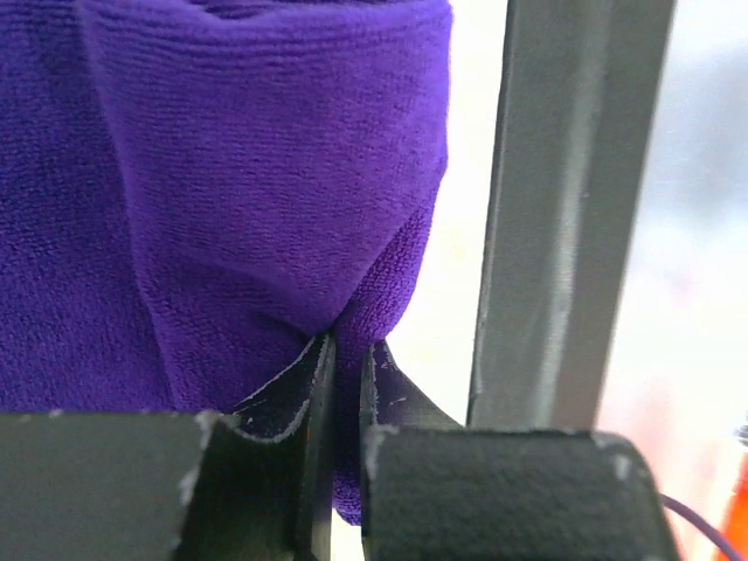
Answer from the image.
**fingers to the purple cloth at (235, 175) how far
Give it in metres.**
About 0.071 m straight-line.

